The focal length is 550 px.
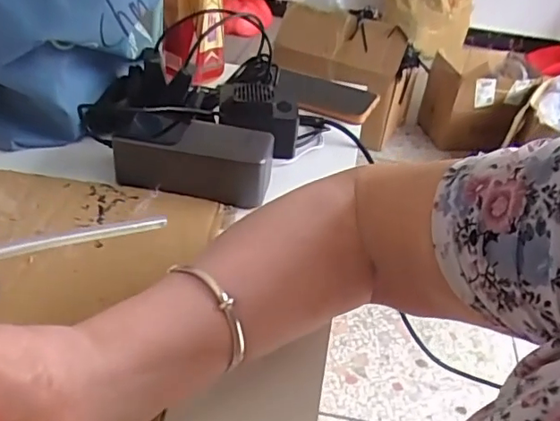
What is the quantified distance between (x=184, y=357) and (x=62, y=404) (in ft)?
0.190

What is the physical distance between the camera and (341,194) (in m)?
0.323

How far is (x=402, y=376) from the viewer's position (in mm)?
1303

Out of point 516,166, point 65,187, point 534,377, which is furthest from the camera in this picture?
point 65,187

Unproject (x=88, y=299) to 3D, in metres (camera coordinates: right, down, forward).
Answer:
(-0.127, 0.059, 0.360)

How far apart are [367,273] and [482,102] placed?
2007 mm

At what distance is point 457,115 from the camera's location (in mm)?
2196

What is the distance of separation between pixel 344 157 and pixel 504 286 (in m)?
0.327

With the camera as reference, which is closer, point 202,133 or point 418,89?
point 202,133

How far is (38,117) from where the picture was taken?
512 mm

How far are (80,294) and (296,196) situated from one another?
15.8 cm

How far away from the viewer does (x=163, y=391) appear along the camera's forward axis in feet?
0.846

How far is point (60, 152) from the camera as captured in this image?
1.668 feet

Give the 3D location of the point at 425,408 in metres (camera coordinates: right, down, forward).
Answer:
(0.334, 0.456, 1.254)

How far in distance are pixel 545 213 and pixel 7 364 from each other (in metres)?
0.230

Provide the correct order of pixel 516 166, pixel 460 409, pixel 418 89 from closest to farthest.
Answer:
1. pixel 516 166
2. pixel 460 409
3. pixel 418 89

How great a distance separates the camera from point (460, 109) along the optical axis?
7.023 ft

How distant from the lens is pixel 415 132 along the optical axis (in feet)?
7.592

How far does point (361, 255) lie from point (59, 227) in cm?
24.2

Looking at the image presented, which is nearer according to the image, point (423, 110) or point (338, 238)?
point (338, 238)

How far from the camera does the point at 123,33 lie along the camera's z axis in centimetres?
48.2

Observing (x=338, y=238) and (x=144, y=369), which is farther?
(x=338, y=238)

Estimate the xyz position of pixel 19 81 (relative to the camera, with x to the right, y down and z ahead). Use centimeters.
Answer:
(-22.4, -11.1, 46.9)
